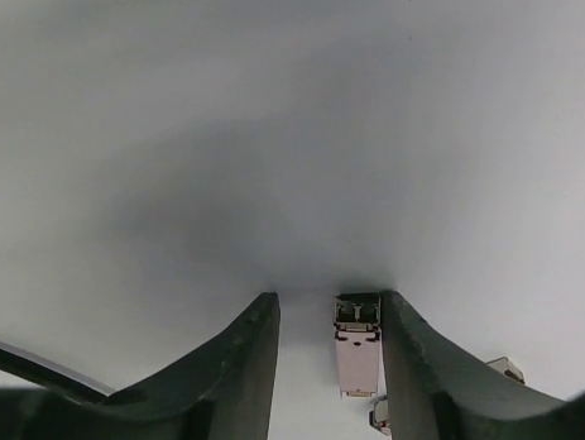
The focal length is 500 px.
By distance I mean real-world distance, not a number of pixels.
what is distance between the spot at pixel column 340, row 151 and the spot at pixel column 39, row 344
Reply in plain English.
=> The direct distance between the spot at pixel column 340, row 151 and the spot at pixel column 39, row 344 works out to 14 centimetres.
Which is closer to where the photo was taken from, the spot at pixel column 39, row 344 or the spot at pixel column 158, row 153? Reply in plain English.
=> Between the spot at pixel column 158, row 153 and the spot at pixel column 39, row 344, the nearer to the camera turns out to be the spot at pixel column 158, row 153.
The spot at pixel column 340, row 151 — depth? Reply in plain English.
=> The estimated depth of the spot at pixel column 340, row 151 from the camera is 11 centimetres.
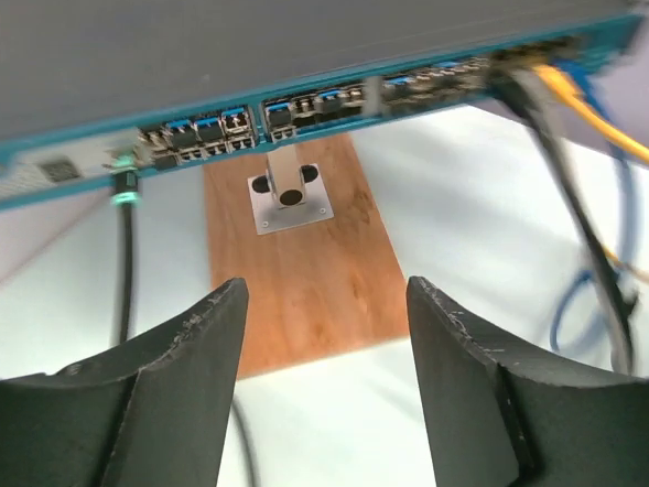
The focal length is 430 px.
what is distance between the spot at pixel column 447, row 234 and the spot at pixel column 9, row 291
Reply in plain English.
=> The direct distance between the spot at pixel column 447, row 234 and the spot at pixel column 9, row 291 works out to 54 centimetres.
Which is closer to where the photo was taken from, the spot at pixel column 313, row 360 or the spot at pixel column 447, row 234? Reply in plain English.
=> Between the spot at pixel column 447, row 234 and the spot at pixel column 313, row 360, the nearer to the camera turns out to be the spot at pixel column 313, row 360.
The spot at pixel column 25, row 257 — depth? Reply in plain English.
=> The estimated depth of the spot at pixel column 25, row 257 from the camera is 56 centimetres.
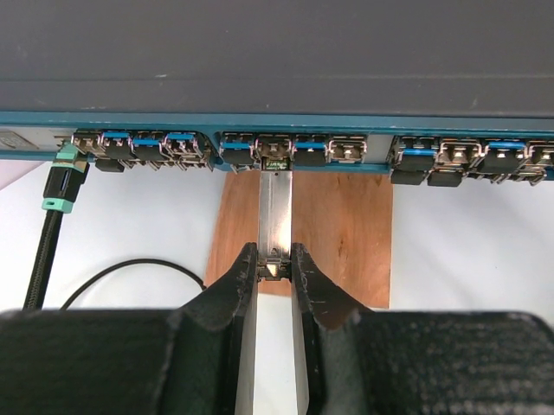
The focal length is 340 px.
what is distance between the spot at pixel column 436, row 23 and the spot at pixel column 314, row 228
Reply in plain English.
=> The direct distance between the spot at pixel column 436, row 23 and the spot at pixel column 314, row 228 works out to 30 centimetres.
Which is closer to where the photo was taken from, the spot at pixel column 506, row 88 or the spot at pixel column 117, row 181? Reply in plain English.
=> Between the spot at pixel column 117, row 181 and the spot at pixel column 506, row 88, the nearer to the camera turns out to be the spot at pixel column 506, row 88.
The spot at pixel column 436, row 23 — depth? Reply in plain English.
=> The estimated depth of the spot at pixel column 436, row 23 from the camera is 13 centimetres.
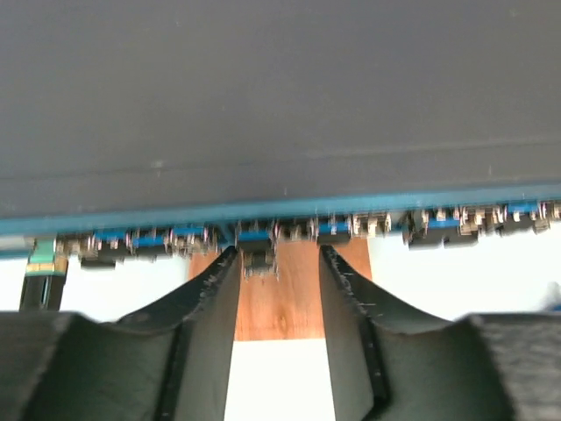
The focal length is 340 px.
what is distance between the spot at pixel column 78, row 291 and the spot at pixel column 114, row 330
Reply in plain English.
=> The direct distance between the spot at pixel column 78, row 291 and the spot at pixel column 114, row 330 works out to 45 centimetres.
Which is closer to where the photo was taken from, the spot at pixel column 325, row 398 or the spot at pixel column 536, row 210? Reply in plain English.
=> Between the spot at pixel column 536, row 210 and the spot at pixel column 325, row 398, the nearer to the camera turns out to be the spot at pixel column 536, row 210.
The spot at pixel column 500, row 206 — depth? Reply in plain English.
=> The estimated depth of the spot at pixel column 500, row 206 from the camera is 12 centimetres.
